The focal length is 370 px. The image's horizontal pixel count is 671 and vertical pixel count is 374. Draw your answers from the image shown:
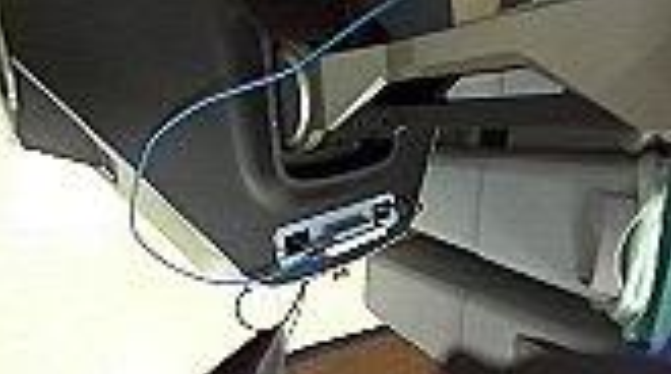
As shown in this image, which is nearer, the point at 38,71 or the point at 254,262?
the point at 38,71

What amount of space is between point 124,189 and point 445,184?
64.9 centimetres

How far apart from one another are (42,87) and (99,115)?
4.7cm

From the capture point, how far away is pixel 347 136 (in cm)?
43.8

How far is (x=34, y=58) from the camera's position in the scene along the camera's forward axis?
0.32 m

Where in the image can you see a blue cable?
[176,119]

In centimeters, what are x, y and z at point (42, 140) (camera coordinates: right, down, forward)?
(-30.6, -4.9, 38.7)

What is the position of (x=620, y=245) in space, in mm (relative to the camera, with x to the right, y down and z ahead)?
(431, 89, 556)

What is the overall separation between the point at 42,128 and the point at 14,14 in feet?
0.34

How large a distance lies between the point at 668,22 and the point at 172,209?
15.96 inches

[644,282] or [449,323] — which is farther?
[449,323]

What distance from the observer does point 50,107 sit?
0.34 meters

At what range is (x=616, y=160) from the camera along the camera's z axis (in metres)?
0.64

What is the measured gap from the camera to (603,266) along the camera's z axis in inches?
22.62

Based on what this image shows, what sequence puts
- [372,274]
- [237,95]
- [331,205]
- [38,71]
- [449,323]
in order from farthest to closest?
[372,274] → [449,323] → [331,205] → [237,95] → [38,71]

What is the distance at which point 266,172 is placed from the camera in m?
0.43

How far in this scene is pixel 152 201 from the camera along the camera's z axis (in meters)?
0.43

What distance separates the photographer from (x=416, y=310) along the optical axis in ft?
3.06
